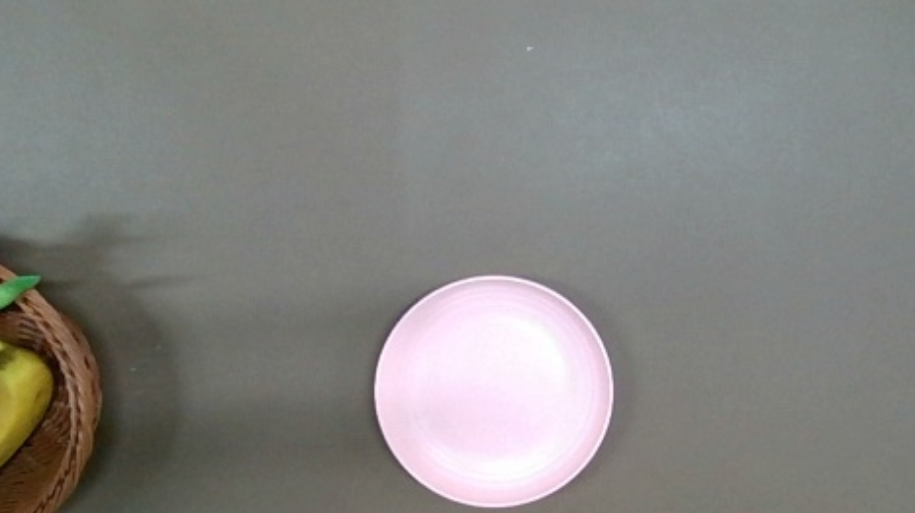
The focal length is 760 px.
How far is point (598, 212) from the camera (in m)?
0.632
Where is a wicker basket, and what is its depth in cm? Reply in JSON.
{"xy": [38, 480], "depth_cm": 61.7}
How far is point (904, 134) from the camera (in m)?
0.631
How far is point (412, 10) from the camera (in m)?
0.604
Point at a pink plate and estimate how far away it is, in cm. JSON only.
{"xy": [494, 392], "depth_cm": 64.3}
